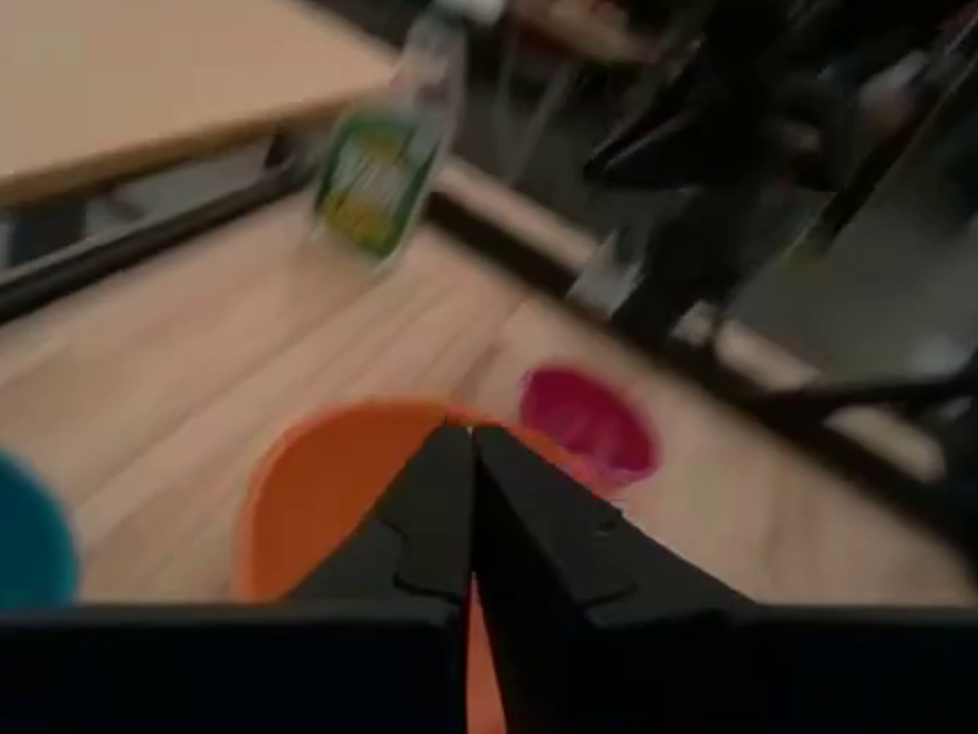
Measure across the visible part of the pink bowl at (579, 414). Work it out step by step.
Real span ≈ 11.9 cm
Opposite edges: (528, 375), (652, 474)
Apparent span = √((652 - 528)² + (474 - 375)²) = 159 px
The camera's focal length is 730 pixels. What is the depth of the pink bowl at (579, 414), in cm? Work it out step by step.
Depth = focal length × real span / apparent span = 730 × 11.9 / 159 = 54.6 cm
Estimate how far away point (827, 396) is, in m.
0.705
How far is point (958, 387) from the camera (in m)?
0.652
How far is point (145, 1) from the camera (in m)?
0.892
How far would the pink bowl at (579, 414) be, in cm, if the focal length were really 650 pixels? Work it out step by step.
Depth = focal length × real span / apparent span = 650 × 11.9 / 159 = 48.6 cm
